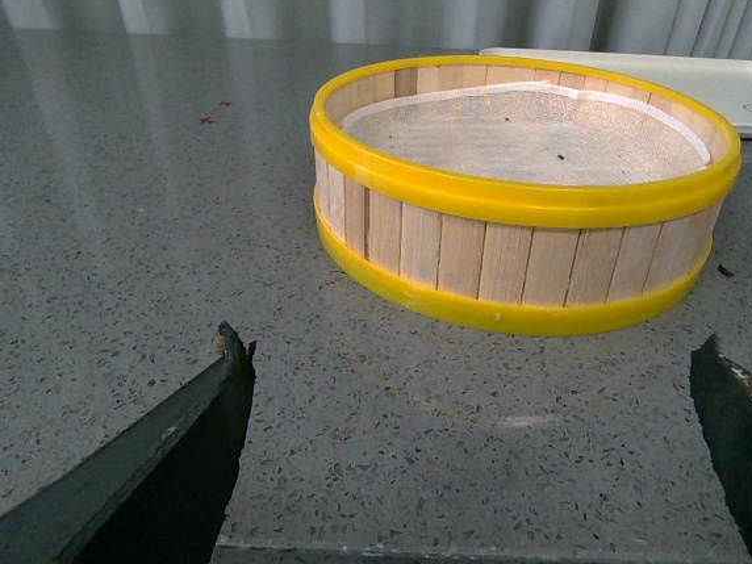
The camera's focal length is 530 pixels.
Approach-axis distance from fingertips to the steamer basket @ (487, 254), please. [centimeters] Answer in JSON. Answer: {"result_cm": 10.2}
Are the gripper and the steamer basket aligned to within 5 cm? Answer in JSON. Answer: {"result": true}
